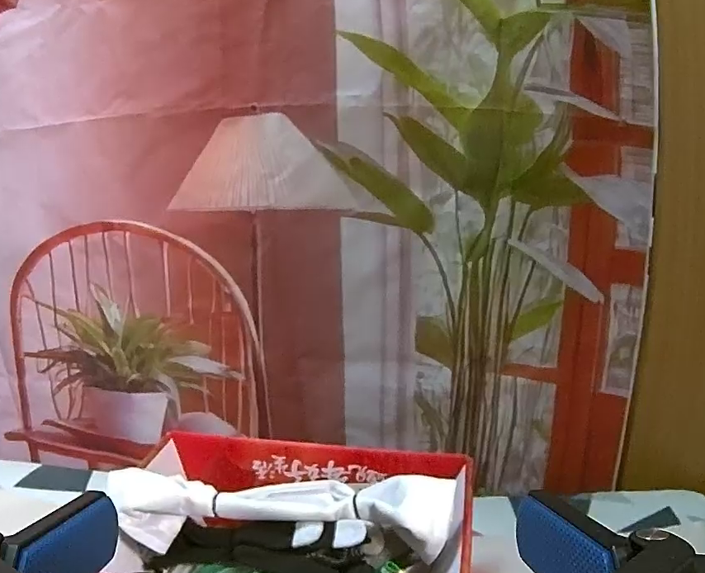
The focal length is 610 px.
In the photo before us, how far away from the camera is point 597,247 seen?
0.77m

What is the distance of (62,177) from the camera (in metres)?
0.83

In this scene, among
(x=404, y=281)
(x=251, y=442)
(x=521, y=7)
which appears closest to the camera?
(x=251, y=442)

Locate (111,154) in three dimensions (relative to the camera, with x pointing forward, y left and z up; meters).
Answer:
(0.816, 0.336, 0.192)

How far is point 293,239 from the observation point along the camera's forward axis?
2.691 feet

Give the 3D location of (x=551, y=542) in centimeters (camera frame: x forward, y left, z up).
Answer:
(10.7, -3.9, -4.8)

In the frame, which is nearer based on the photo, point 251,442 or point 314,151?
point 251,442

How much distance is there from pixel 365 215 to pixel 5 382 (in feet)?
2.23

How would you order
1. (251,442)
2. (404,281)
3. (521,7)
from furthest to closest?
(404,281), (521,7), (251,442)

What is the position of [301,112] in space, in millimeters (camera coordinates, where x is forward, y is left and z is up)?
(773, 63, 225)

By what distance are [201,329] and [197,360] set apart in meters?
0.05

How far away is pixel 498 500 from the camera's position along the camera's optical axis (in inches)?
29.38

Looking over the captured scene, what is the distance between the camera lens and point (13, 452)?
38.66 inches

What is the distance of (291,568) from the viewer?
461 millimetres

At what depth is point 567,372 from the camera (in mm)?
814

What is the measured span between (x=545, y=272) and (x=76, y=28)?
73.5 cm

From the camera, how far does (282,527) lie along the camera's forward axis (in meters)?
0.49

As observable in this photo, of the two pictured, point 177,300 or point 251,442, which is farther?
point 177,300

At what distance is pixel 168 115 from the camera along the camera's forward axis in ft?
2.60

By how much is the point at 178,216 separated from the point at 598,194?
56.2 centimetres

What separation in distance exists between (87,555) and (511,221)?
2.416 ft

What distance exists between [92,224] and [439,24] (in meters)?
0.56

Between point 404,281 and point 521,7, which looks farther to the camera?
point 404,281
